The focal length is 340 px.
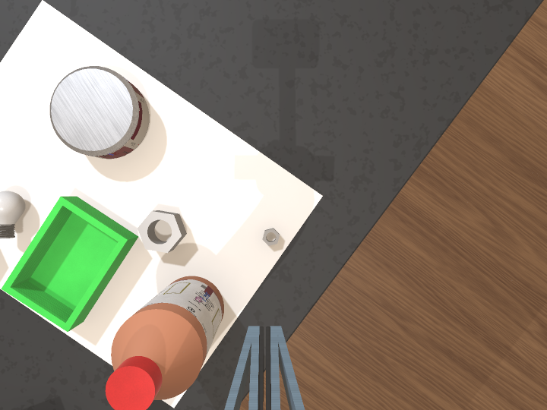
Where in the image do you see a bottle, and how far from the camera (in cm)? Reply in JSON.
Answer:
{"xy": [164, 344], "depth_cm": 23.0}

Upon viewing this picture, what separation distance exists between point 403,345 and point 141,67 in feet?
3.576

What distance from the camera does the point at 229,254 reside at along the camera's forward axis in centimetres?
35.5

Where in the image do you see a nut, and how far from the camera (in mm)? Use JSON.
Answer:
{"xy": [267, 241], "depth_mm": 346}

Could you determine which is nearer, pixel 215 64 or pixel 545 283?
pixel 215 64

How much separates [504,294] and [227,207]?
1101 millimetres

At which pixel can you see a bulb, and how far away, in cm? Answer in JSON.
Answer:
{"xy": [10, 212], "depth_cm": 33.0}

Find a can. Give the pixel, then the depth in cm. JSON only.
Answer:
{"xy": [99, 113], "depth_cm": 31.7}

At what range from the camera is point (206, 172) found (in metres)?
0.353

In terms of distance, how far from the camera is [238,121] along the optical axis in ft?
1.156

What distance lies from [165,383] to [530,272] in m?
1.234

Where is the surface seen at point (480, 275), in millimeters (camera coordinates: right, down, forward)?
(658, 223, 1076)

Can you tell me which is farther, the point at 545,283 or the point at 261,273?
the point at 545,283

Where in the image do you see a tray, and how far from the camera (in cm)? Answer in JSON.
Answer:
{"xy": [69, 262], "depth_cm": 35.3}

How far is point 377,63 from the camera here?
351mm

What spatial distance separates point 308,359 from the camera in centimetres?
108.3

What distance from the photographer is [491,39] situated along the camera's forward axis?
350 mm

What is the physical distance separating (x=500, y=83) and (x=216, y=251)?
113.2 cm

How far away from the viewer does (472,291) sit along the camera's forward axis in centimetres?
107.7

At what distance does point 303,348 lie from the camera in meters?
1.082

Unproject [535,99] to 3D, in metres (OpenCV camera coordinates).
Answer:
(0.825, -0.331, 1.063)

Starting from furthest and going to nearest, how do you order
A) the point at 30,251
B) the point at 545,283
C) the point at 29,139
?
the point at 545,283 → the point at 29,139 → the point at 30,251
